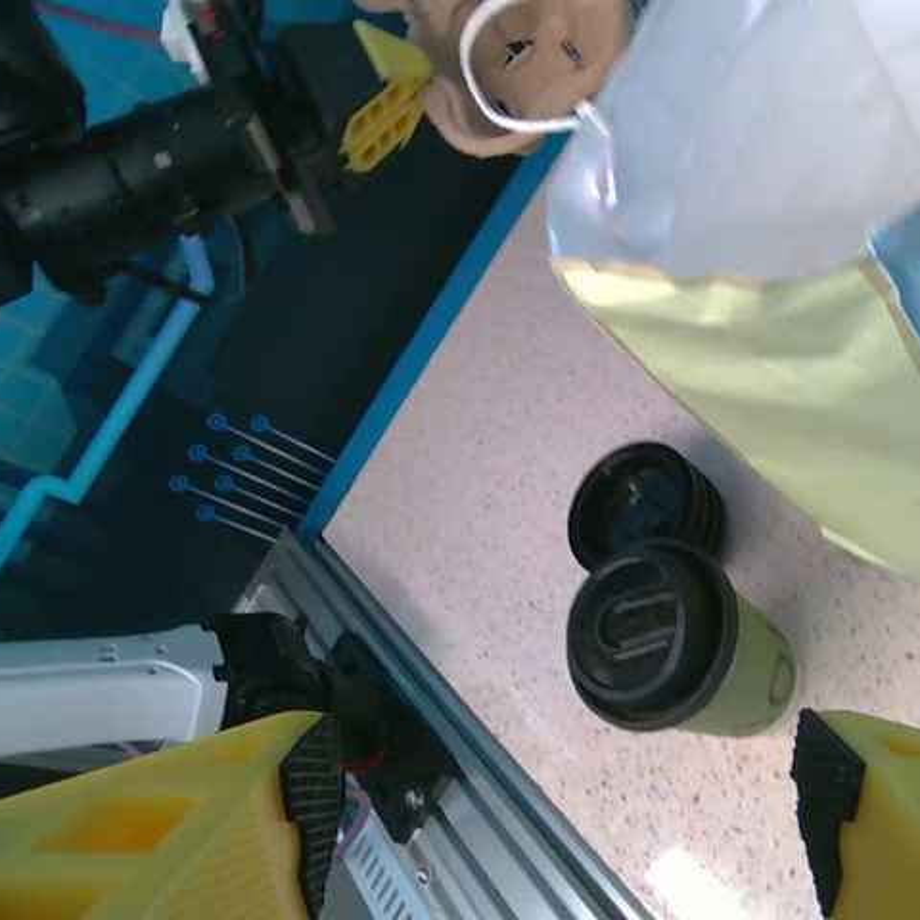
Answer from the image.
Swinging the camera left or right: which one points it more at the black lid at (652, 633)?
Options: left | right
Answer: right
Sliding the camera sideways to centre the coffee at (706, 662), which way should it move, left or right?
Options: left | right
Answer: right
